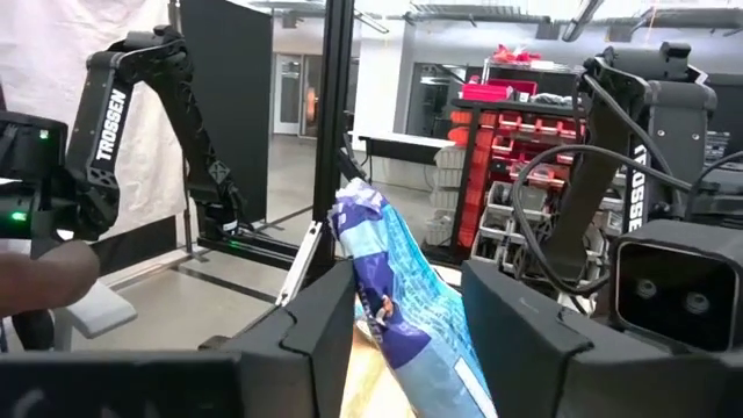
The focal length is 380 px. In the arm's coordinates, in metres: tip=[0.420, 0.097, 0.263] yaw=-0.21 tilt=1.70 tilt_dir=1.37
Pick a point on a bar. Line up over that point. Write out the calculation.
Bar: pixel (389, 279)
Going straight down, the gripper lands at: (409, 278)
Error right in the image ≈ -0.007 m
Error up in the image ≈ -0.002 m
Image right, in the arm's axes = (cos(yaw), sin(yaw)) = (cos(-0.21), sin(-0.21)) = (0.978, -0.208)
Image up, in the arm's axes = (-sin(yaw), cos(yaw)) = (0.208, 0.978)
Move = error right * image right + error up * image up = -0.007 * (0.978, -0.208) + (-0.002) * (0.208, 0.978) = (-0.007, 0.000) m
Goal = tip + move = (0.420, 0.097) + (-0.007, 0.000) = (0.413, 0.097) m
Length of the move = sqrt((-0.007)^2 + 0.000^2) = 0.007 m
Lined up to begin with (within 0.02 m)? 0.007 < 0.02, so yes
